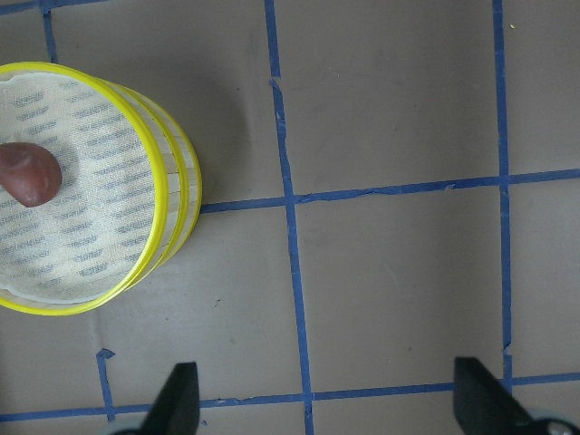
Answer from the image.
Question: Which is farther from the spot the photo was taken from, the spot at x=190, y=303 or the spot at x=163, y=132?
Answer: the spot at x=190, y=303

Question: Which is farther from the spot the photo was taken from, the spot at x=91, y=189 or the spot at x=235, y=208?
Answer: the spot at x=235, y=208

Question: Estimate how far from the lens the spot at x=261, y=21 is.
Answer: 44.9 centimeters

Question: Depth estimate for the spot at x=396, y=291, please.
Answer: 48.5 centimeters

